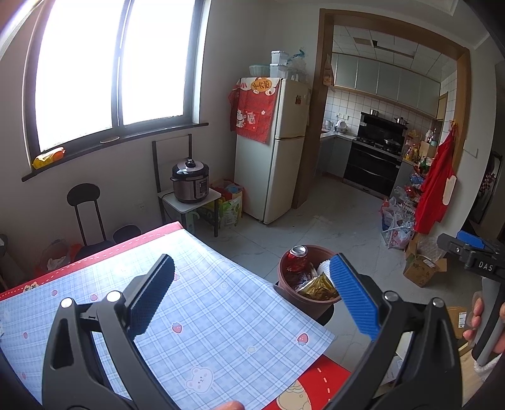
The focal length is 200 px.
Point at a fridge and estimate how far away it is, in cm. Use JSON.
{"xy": [265, 168], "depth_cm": 168.6}
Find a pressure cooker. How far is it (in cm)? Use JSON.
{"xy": [190, 174], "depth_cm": 125.0}
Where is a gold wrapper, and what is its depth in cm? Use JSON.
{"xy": [319, 288], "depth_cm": 52.9}
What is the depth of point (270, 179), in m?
1.70
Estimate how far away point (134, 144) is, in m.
1.16
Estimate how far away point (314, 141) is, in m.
1.99
